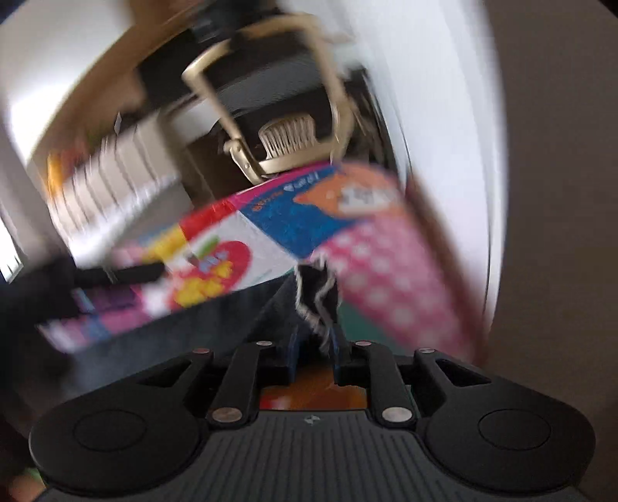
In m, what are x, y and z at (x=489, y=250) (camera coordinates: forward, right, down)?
(0.163, 0.115, -0.009)

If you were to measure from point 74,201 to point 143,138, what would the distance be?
0.84 metres

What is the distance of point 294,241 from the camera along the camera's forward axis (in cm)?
33.4

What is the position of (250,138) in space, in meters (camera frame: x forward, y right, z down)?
(0.966, -0.229, -0.456)

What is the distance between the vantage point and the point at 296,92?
84.5 centimetres

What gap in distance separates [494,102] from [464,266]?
0.627 feet

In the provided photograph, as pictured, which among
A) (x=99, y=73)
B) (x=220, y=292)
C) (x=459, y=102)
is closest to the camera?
(x=459, y=102)

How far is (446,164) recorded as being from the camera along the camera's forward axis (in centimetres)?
23.1

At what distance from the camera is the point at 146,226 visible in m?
1.01

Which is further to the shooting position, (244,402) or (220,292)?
(220,292)

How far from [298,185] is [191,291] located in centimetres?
23.0

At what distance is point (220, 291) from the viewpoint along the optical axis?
0.32 metres

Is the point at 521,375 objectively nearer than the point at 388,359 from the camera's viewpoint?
No

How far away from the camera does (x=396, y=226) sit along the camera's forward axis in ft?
1.08

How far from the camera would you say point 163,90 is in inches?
52.85

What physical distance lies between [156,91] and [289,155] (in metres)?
1.20

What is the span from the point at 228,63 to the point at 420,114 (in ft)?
2.50

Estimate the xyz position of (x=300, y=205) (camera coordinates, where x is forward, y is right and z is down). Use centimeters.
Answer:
(39.1, -1.7, -8.0)

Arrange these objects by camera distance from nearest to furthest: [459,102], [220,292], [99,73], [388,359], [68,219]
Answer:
[388,359] → [459,102] → [220,292] → [99,73] → [68,219]

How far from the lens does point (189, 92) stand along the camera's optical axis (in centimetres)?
135.6

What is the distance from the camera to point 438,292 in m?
0.24

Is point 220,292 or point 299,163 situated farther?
point 299,163

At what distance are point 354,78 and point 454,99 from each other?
0.85 metres
